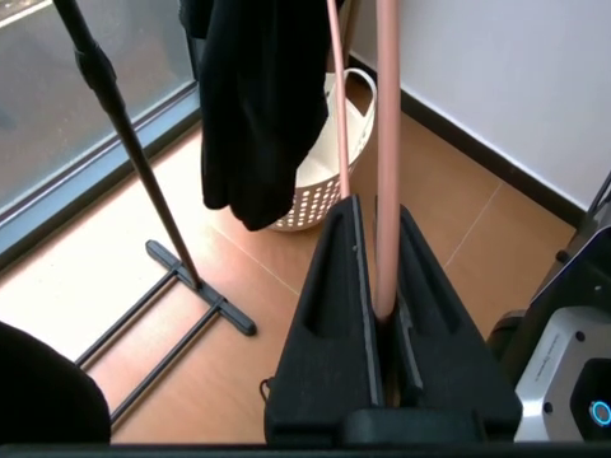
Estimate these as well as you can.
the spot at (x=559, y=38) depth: 1.08 m
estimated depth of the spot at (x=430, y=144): 1.56 m
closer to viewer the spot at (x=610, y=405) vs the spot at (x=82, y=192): the spot at (x=610, y=405)
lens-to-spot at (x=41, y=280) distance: 1.22 m
